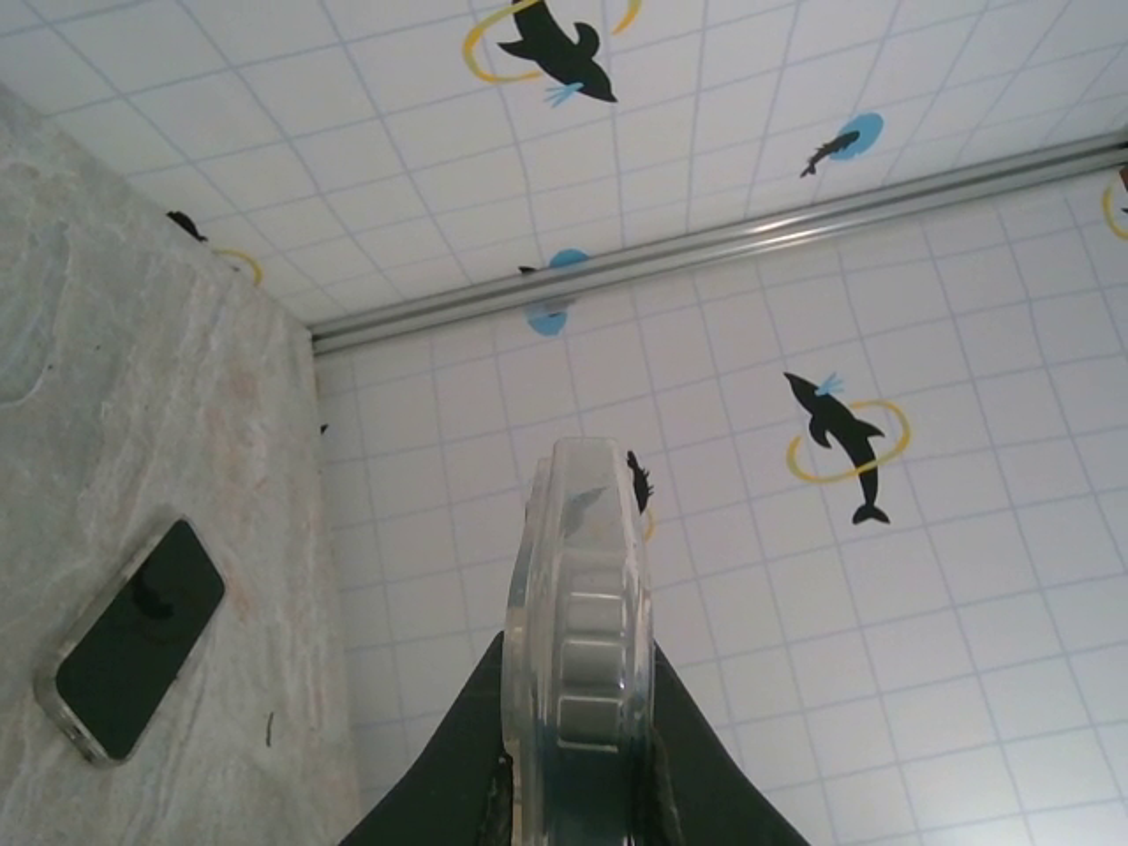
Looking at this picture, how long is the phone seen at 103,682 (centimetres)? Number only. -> 14.4
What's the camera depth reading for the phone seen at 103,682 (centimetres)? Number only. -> 37.1
